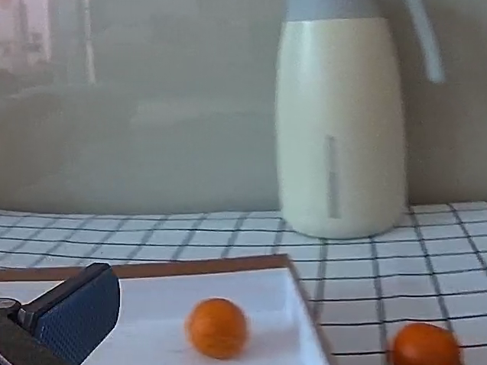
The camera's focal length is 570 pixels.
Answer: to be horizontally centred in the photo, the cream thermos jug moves left.
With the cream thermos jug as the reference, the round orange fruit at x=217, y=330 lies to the left in the picture.
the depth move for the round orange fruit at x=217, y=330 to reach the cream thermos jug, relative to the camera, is farther
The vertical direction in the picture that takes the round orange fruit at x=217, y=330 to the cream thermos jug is up.
